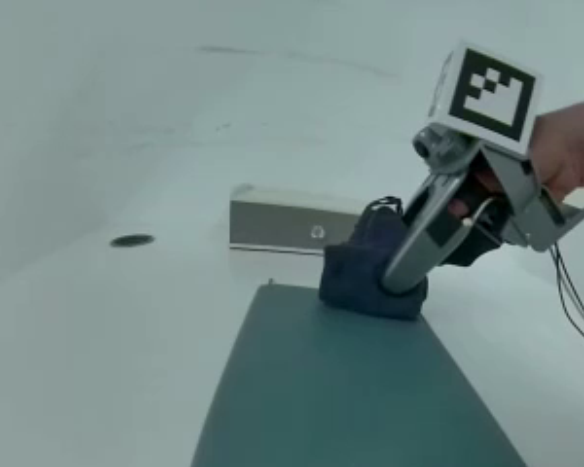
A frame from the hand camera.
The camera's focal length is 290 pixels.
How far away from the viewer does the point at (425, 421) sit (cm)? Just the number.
11.2

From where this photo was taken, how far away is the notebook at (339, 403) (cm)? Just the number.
13.0

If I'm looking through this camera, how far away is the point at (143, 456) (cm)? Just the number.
11.4

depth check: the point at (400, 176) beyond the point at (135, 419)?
yes

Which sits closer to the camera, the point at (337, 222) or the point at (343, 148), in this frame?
point at (337, 222)

